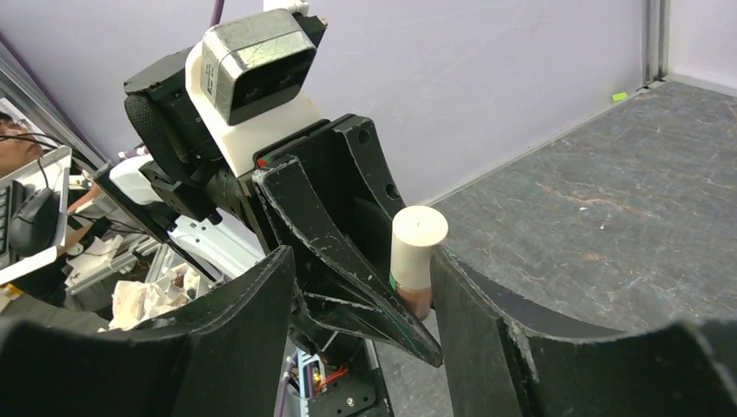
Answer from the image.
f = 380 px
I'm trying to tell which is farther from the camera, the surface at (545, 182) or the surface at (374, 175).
the surface at (545, 182)
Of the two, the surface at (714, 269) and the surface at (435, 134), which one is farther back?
the surface at (435, 134)
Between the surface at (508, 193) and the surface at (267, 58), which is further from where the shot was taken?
the surface at (508, 193)
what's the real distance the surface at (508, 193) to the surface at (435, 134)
~18.8 centimeters
